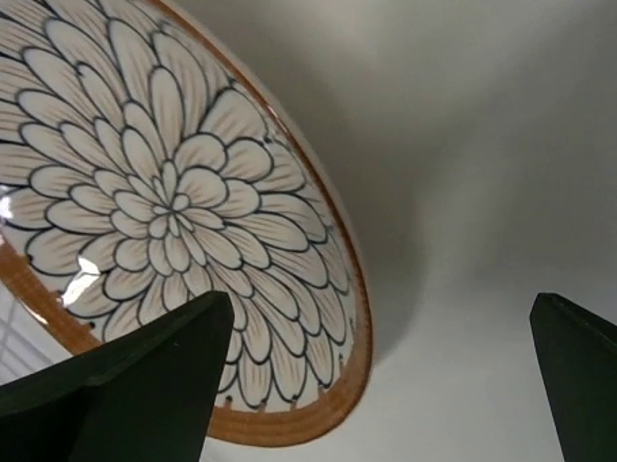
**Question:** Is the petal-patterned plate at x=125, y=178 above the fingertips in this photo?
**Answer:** yes

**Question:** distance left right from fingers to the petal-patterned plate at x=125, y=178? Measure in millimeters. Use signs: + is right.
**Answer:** -105

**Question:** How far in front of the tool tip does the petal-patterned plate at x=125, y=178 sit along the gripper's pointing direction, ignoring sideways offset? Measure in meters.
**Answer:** 0.08

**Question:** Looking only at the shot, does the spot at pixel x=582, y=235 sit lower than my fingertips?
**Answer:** no

